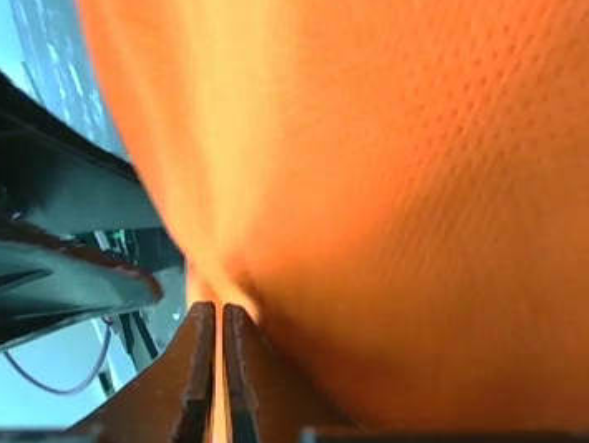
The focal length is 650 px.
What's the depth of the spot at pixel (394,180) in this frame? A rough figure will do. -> approx. 100 millimetres
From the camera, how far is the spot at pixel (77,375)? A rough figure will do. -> approx. 832 millimetres
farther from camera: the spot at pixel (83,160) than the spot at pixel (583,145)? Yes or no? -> yes
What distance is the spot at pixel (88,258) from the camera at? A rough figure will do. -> approx. 202 millimetres
